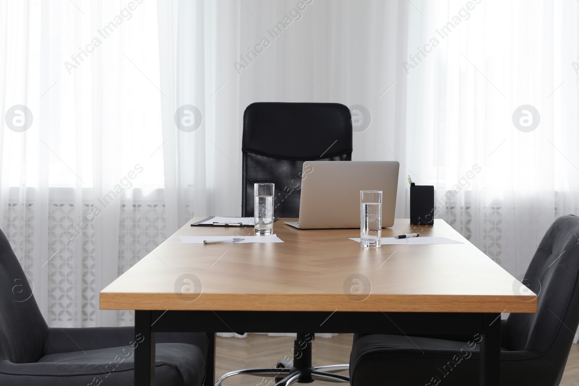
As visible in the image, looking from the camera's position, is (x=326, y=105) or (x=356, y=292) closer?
(x=356, y=292)

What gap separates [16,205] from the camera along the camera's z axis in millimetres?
3194

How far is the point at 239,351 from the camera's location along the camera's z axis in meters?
2.91

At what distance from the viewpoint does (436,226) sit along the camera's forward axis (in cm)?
202

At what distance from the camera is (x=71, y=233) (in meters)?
3.18

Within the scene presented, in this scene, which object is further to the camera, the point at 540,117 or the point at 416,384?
the point at 540,117

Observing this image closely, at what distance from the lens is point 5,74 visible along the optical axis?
3121mm

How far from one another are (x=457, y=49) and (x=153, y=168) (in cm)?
190

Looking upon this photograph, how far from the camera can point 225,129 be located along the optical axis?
3201mm

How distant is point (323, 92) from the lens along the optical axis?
320cm

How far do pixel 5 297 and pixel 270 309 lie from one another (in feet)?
2.66

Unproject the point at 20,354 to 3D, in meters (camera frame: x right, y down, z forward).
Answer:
(-0.68, 0.41, 1.34)

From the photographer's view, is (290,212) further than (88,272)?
No

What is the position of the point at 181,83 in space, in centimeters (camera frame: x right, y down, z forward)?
(-63, -63, 316)

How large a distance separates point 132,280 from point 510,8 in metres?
2.91

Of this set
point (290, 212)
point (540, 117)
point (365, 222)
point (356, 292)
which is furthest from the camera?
point (540, 117)

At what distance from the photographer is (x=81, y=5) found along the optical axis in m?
3.14

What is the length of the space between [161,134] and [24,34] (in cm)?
98

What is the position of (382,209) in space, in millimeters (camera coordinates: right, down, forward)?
(318, 56, 1877)

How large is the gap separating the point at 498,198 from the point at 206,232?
2085mm

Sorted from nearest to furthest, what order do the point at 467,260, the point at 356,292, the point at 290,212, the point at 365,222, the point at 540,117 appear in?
1. the point at 356,292
2. the point at 467,260
3. the point at 365,222
4. the point at 290,212
5. the point at 540,117

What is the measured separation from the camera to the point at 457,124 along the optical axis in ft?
10.5

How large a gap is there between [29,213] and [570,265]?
9.55 feet
